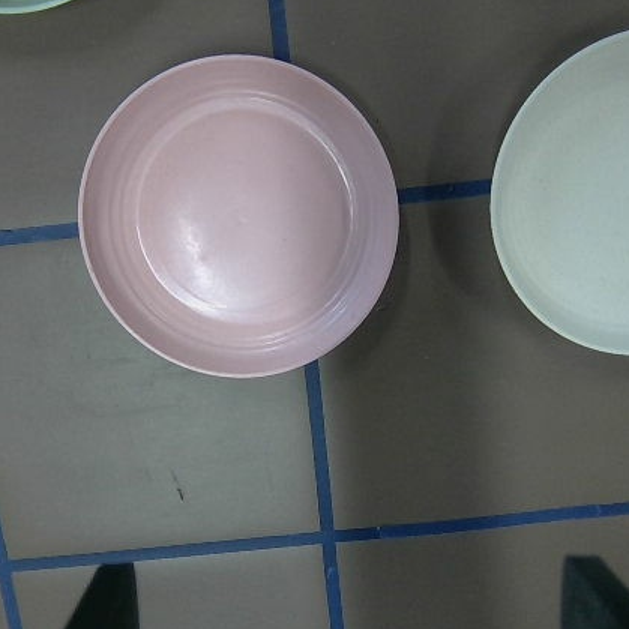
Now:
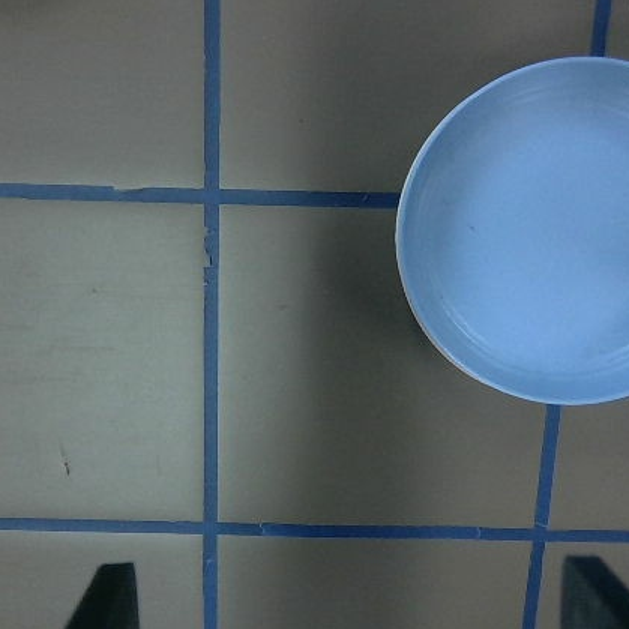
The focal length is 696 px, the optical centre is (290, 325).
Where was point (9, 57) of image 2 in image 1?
[83, 96]
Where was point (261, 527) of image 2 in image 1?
[379, 530]
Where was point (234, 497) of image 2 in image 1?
[349, 503]
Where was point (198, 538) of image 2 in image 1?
[318, 548]
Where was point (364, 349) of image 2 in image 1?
[464, 339]
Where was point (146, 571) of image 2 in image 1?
[267, 586]
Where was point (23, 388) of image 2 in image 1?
[129, 420]
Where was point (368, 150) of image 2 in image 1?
[448, 141]
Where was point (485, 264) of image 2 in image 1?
[580, 240]
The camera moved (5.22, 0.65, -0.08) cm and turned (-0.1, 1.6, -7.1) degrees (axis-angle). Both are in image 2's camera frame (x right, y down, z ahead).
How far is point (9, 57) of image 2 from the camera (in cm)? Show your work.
Same point in image 1: (83, 96)
Lens distortion: small
With the camera's turn undone = (83, 96) rotated by (0.1, -1.6, 7.1) degrees = (92, 68)
Parallax in x = 92 - 9 = 83 px
Pixels from centre = 92 - 290 = -198 px
Depth = (focal length * move right - pixels from centre * move ahead) / parallax = (696 * 5.22 - (-198) * (-0.08)) / 83 = (3633.12 - 15.84) / 83 = 3617.28 / 83 = 43.6 cm
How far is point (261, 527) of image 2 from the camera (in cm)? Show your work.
Same point in image 1: (379, 530)
Lens distortion: small
With the camera's turn undone = (379, 530) rotated by (0.1, -1.6, 7.1) degrees = (333, 536)
Parallax in x = 333 - 261 = 72 px
Pixels from centre = 333 - 290 = 43 px
Depth = (focal length * move right - pixels from centre * move ahead) / parallax = (696 * 5.22 - 43 * (-0.08)) / 72 = (3633.12 - (-3.44)) / 72 = 3636.56 / 72 = 50.5 cm
